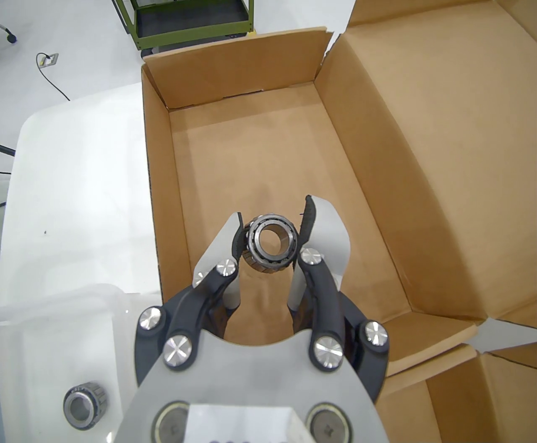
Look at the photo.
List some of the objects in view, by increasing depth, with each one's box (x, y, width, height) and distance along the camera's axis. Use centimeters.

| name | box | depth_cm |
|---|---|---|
| brown cardboard box | [142, 3, 394, 372] | 15.5 |
| green cart | [115, 0, 139, 57] | 100.2 |

